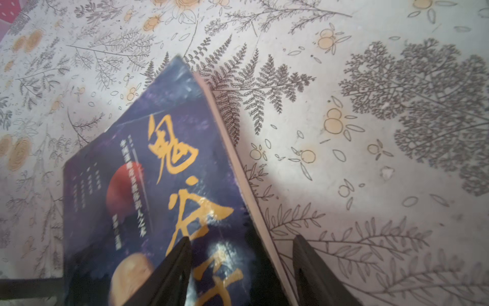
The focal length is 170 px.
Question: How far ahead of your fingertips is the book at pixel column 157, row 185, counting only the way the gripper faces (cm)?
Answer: 3.0

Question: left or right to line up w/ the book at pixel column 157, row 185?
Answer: left

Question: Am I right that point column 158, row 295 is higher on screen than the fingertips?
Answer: no

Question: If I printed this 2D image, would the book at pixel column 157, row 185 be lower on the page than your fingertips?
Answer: no

